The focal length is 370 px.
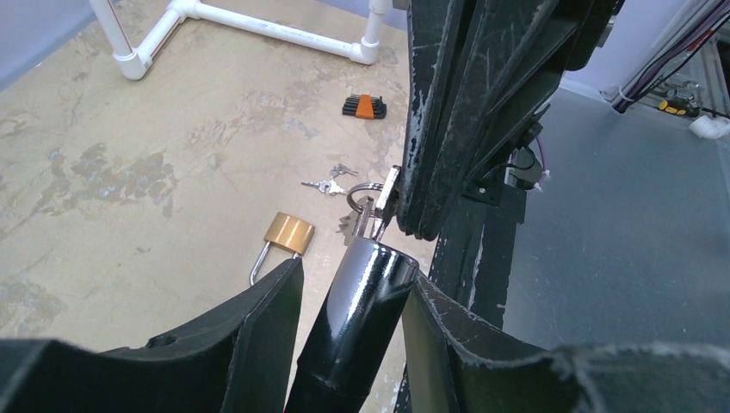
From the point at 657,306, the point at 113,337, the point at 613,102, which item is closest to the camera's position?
the point at 113,337

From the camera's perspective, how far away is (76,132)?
545 mm

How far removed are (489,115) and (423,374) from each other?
69 millimetres

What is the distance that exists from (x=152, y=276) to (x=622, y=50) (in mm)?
895

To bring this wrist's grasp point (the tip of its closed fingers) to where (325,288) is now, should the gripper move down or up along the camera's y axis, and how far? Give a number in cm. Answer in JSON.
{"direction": "down", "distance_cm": 8.0}

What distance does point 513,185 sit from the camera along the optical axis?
61.7 cm

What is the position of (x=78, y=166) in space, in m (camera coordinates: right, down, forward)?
(-0.414, -0.061, 0.519)

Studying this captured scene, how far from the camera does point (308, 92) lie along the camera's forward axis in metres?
0.659

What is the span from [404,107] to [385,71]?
0.320ft

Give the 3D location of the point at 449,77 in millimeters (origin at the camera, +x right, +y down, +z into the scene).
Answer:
(20, -34, 94)

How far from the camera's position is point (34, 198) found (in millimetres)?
486

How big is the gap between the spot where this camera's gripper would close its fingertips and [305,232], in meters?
0.367

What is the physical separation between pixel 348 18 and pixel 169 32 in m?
0.350

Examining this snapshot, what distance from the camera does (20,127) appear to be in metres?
0.535

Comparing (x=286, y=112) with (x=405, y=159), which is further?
(x=286, y=112)

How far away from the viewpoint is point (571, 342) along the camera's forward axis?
1.632ft

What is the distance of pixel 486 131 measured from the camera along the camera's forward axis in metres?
0.120

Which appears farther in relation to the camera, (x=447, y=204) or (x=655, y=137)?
(x=655, y=137)

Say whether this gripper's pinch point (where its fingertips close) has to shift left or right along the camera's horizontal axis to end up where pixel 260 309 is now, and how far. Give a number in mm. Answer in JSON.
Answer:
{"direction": "left", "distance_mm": 20}

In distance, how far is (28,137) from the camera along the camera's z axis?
20.83 inches

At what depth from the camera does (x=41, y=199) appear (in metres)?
0.487

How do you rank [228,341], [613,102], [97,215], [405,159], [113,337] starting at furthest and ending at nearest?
1. [613,102]
2. [97,215]
3. [113,337]
4. [405,159]
5. [228,341]

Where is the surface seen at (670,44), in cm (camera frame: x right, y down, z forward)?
(53.3, -29.5, 65.1)

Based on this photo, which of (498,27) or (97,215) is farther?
(97,215)

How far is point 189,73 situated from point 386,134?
14.11 inches

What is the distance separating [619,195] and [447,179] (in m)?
0.685

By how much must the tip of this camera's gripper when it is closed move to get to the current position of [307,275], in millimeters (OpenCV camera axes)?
(-76, 64, 345)
